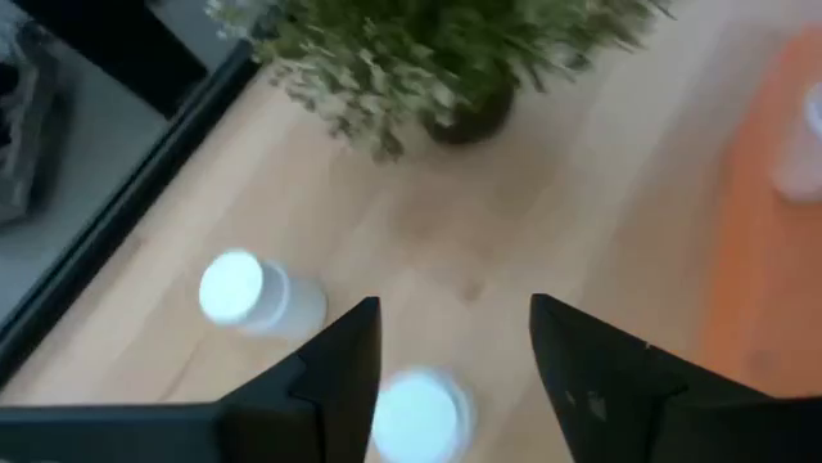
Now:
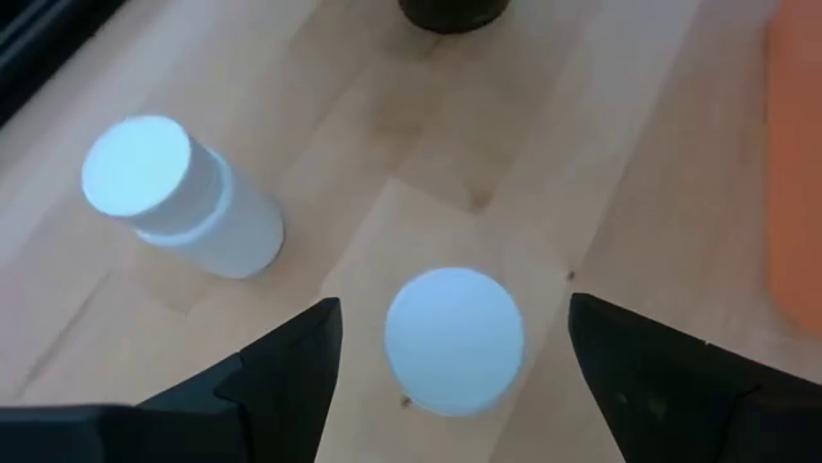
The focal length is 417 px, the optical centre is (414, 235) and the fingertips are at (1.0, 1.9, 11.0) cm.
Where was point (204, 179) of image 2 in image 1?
[271, 291]
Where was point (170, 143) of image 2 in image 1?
[249, 270]
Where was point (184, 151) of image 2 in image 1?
[258, 275]
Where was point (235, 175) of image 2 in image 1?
[291, 279]
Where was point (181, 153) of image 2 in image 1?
[257, 277]
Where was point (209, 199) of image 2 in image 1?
[275, 302]
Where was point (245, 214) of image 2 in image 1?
[299, 304]
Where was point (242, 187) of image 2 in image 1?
[295, 285]
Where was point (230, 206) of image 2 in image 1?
[288, 303]
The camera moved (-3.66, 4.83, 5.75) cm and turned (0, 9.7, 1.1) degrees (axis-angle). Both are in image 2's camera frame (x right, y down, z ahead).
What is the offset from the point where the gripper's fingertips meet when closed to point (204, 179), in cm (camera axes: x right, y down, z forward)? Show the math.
Match in image 1: (271, 291)
Lens distortion: small
Corrected for the turn = (271, 291) rotated by (0, -9.7, -1.1) degrees = (188, 299)
Parallax in y = 299 - 179 = 120 px
Pixels from centre = 299 - 235 = 64 px
Depth = (focal length * move down - pixels from centre * move ahead) / parallax = (417 * 4.83 - 64 * 5.75) / 120 = (2014.11 - 368) / 120 = 1646.11 / 120 = 13.7 cm
Right of the camera = (x - centre x) * depth / focal length = (204 - 414) * 13.7 / 417 = -6.9 cm
Down from the camera = (y - centre y) * depth / focal length = (179 - 235) * 13.7 / 417 = -1.8 cm
From the fingertips = (right, down, depth) - fingertips = (-6.9, -1.8, 13.7) - (1.0, 1.9, 11.0) = (-7.9, -3.7, 2.7) cm
Between the fingers? no
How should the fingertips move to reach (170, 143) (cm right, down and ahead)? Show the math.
Match in image 1: (249, 270)
Lens distortion: small
Corrected for the turn = (249, 270) rotated by (0, -9.7, -1.1) degrees = (161, 277)
Parallax in y = 277 - 143 = 134 px
Pixels from centre = 277 - 235 = 42 px
Depth = (focal length * move down - pixels from centre * move ahead) / parallax = (417 * 4.83 - 42 * 5.75) / 134 = (2014.11 - 241.5) / 134 = 1772.61 / 134 = 13.2 cm
Right of the camera = (x - centre x) * depth / focal length = (170 - 414) * 13.2 / 417 = -7.7 cm
Down from the camera = (y - centre y) * depth / focal length = (143 - 235) * 13.2 / 417 = -2.9 cm
From the fingertips = (right, down, depth) - fingertips = (-7.7, -2.9, 13.2) - (1.0, 1.9, 11.0) = (-8.7, -4.8, 2.2) cm
Between the fingers? no
